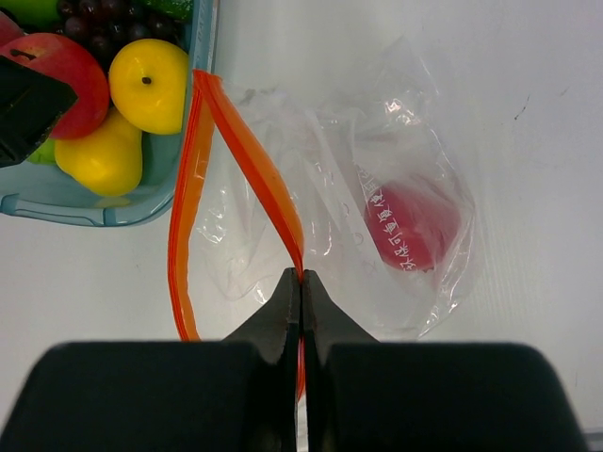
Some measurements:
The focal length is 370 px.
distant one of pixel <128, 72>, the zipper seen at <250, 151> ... pixel <128, 72>
